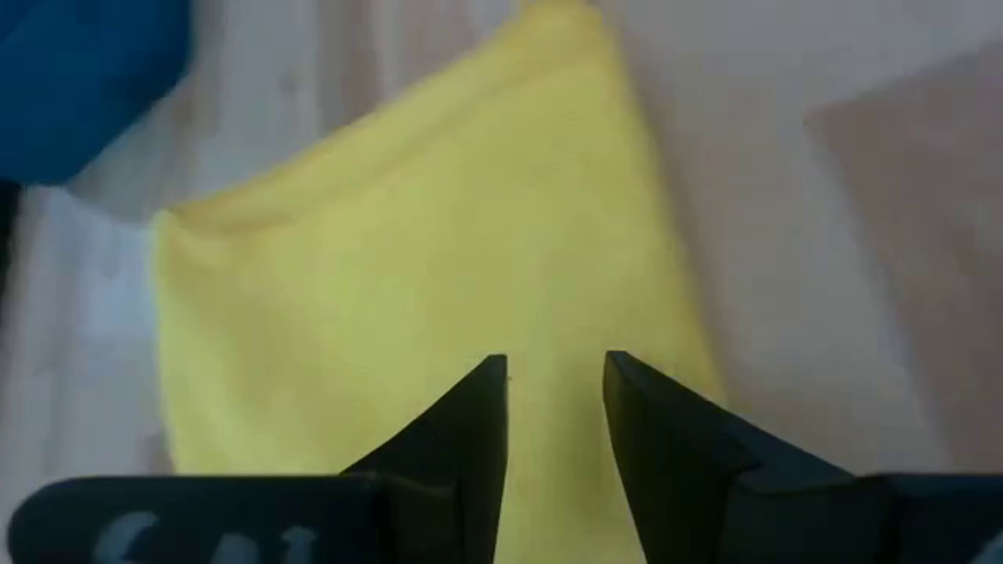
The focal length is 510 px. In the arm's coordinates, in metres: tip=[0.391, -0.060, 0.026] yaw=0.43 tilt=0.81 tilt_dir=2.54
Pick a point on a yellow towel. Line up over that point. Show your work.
Yellow towel: at (458, 237)
Spot straight below the gripper: (589, 387)
Gap right in the picture ≈ -0.036 m
Gap up in the picture ≈ 0.046 m
Picture right, in the arm's axes = (cos(yaw), sin(yaw)) = (cos(0.43), sin(0.43)) = (0.909, 0.417)
Picture up, in the arm's axes = (-sin(yaw), cos(yaw)) = (-0.417, 0.909)
Move = gap right × picture right + gap up × picture up = -0.036 × (0.909, 0.417) + 0.046 × (-0.417, 0.909) = (-0.052, 0.027) m
Goal = tip + move = (0.391, -0.060) + (-0.052, 0.027) = (0.339, -0.033) m
Distance to move = √((-0.052)² + 0.027²) = 0.059 m
Lined up to begin with (within 0.02 m)? 0.059 ≥ 0.02, so no
